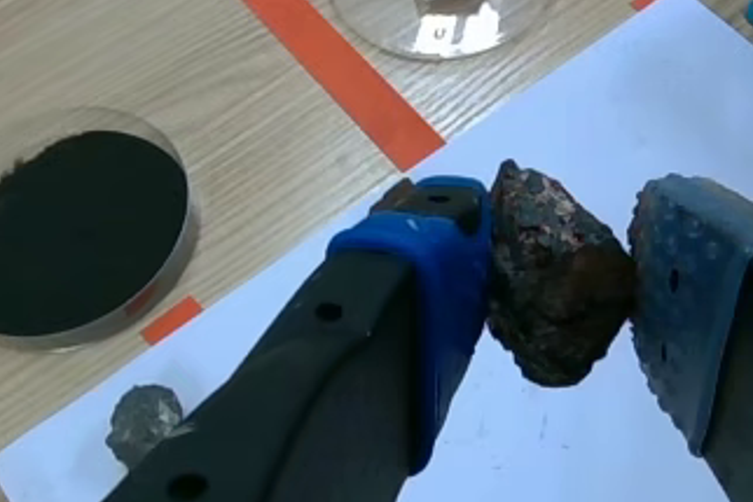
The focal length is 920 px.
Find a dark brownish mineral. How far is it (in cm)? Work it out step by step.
Position in the image: (562, 274)
Edges: (493, 273), (635, 276)
Apparent size = sqrt((635 - 493)^2 + (276 - 273)^2) = 142 px
True size: about 2.1 cm
Depth = focal length * true size / apparent size = 920 * 2.1 / 142 = 13.6 cm
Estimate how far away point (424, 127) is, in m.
0.329
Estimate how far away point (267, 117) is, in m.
0.332
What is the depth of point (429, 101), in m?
0.335
